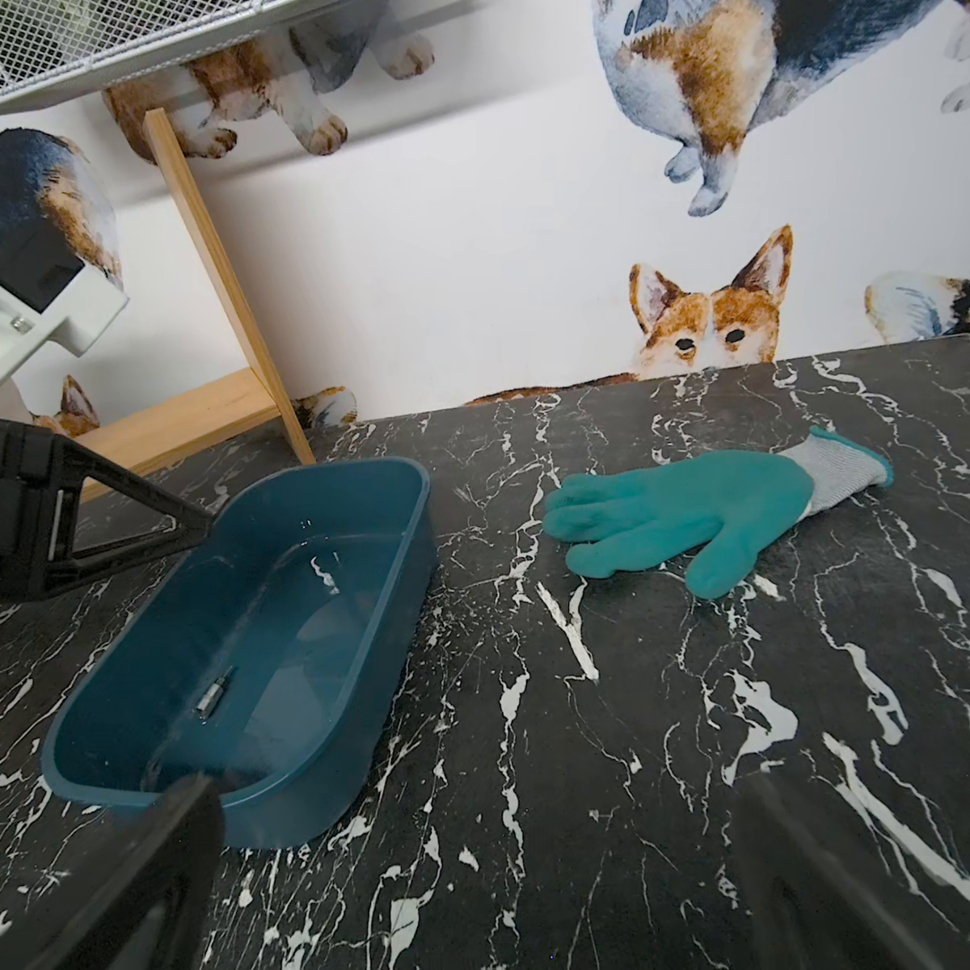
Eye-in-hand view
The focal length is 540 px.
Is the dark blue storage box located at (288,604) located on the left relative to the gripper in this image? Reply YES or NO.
YES
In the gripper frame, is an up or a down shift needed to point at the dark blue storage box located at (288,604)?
down
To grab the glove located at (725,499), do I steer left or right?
right
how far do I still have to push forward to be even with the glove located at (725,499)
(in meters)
0.262 m
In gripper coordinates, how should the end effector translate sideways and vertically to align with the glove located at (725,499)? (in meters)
right: 0.163 m, then down: 0.080 m
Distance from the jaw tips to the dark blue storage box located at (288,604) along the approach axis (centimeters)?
26.6 cm
